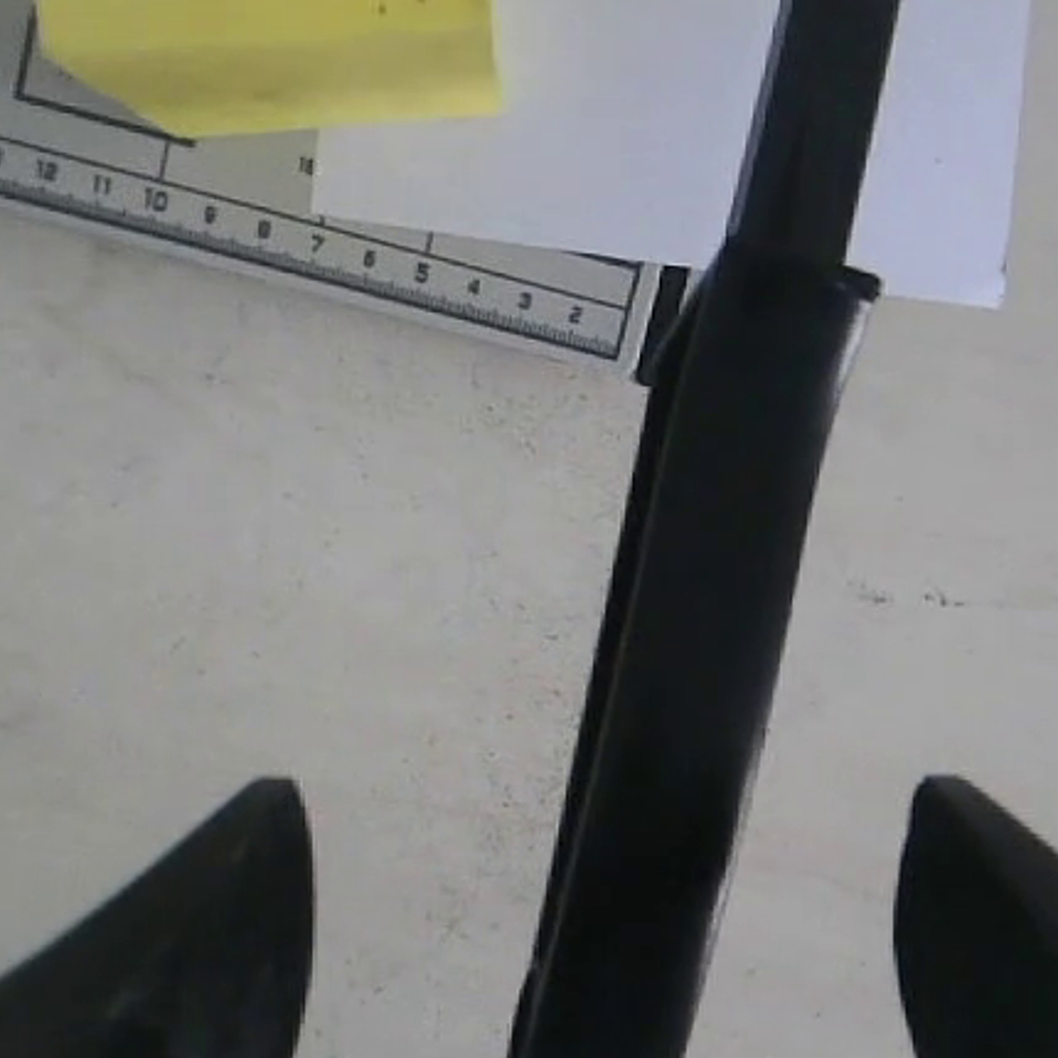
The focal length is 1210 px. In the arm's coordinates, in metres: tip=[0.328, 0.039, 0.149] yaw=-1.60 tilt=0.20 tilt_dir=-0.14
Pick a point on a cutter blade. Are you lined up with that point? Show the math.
Cutter blade: pixel (682, 741)
Spot straight below the gripper: (610, 859)
Gap right in the image: about 0.004 m
Gap up in the image: about 0.019 m
Image right, in the arm's axes = (cos(yaw), sin(yaw)) = (cos(-1.60), sin(-1.60)) = (-0.029, -1.000)
Image up, in the arm's axes = (-sin(yaw), cos(yaw)) = (1.000, -0.029)
Move = gap right * image right + gap up * image up = 0.004 * (-0.029, -1.000) + 0.019 * (1.000, -0.029) = (0.019, -0.005) m
Target = tip + move = (0.328, 0.039) + (0.019, -0.005) = (0.347, 0.034) m
Distance to move = sqrt(0.019^2 + (-0.005)^2) = 0.01965 m
Lined up (within 0.02 m)? 0.01965 < 0.02, so yes
